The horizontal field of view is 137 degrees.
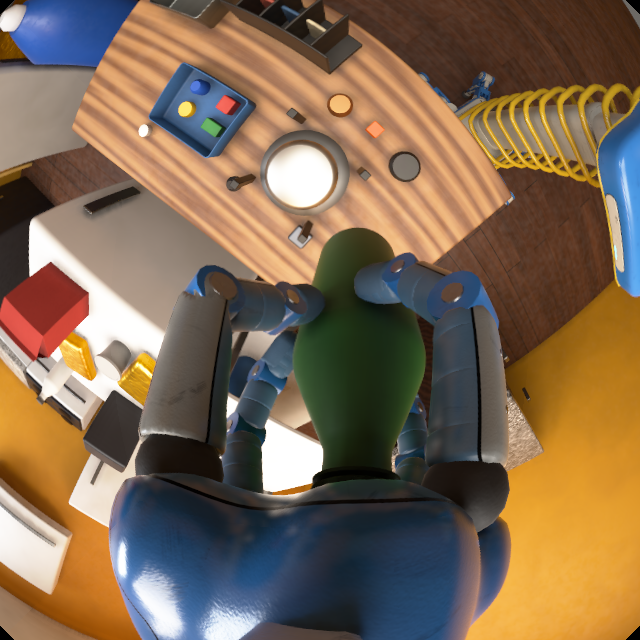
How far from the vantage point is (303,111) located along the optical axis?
0.431 metres

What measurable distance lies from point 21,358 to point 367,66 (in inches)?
111.98

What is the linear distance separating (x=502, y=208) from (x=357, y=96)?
4.249 ft

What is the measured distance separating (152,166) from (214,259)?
1.361 feet

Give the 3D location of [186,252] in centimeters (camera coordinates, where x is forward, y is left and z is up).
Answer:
(79.0, 44.3, 22.4)

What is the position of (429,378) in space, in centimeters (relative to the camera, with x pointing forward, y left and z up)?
(132.4, -58.6, -31.3)

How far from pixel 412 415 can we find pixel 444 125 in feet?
1.903

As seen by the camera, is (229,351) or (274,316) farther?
(274,316)

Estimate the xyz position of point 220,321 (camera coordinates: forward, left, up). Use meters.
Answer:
(0.065, 0.026, 0.000)

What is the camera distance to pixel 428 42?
72.8cm

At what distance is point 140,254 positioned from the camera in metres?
0.640

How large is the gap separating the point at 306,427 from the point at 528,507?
7.190 feet

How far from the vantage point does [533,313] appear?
1.593 metres

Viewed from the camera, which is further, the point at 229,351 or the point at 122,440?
the point at 122,440

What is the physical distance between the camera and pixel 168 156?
489mm

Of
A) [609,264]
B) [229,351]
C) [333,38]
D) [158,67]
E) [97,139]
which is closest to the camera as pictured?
[229,351]

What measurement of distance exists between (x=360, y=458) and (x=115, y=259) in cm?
77.7

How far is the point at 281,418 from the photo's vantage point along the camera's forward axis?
1.292m

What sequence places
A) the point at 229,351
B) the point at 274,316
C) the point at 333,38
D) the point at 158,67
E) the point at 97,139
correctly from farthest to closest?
the point at 97,139 → the point at 158,67 → the point at 333,38 → the point at 274,316 → the point at 229,351

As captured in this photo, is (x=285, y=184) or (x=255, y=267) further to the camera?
(x=255, y=267)

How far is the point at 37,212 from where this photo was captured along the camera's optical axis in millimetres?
1138

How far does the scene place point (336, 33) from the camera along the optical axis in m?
0.275

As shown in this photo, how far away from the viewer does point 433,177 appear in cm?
48.8
